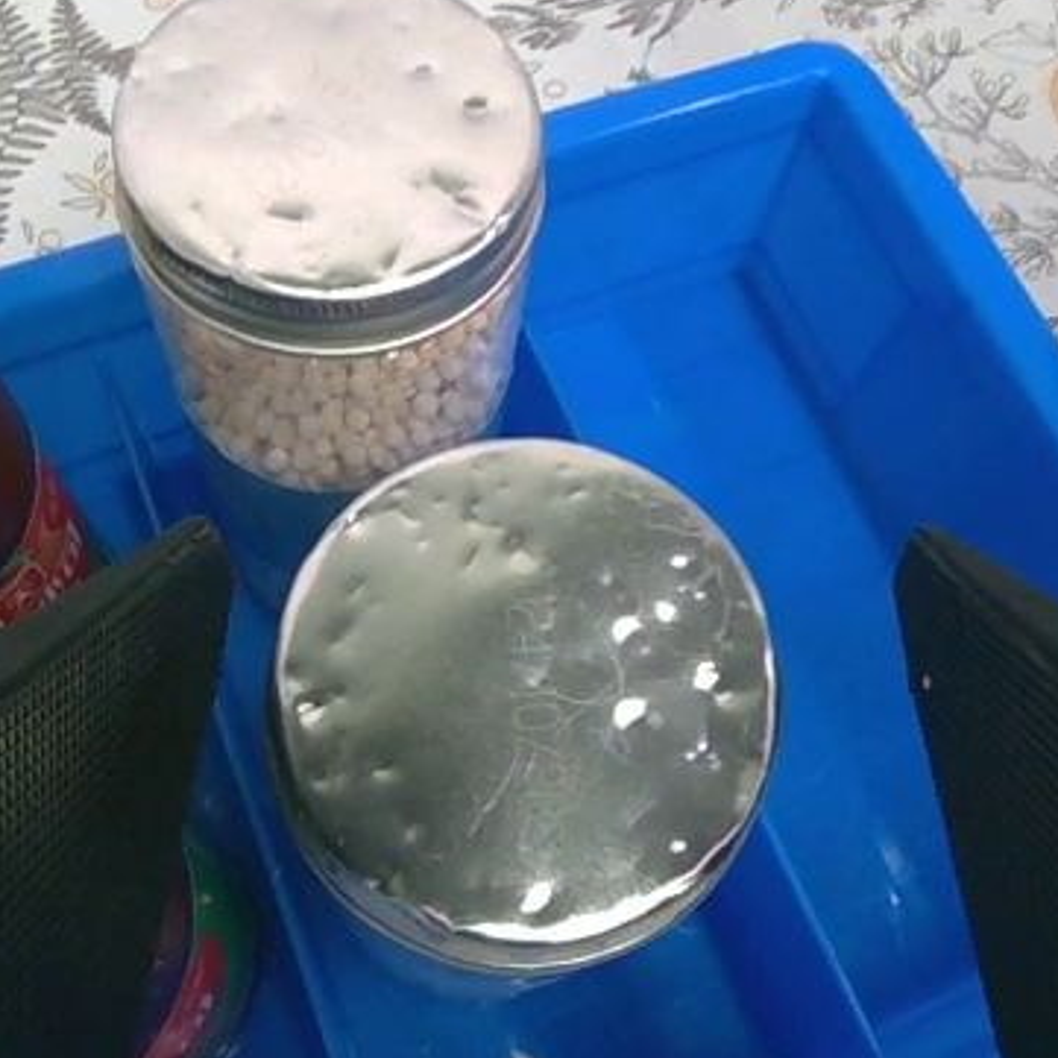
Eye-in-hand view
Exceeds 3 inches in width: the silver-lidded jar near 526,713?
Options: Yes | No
No
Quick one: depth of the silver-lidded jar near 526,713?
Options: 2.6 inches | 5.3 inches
5.3 inches
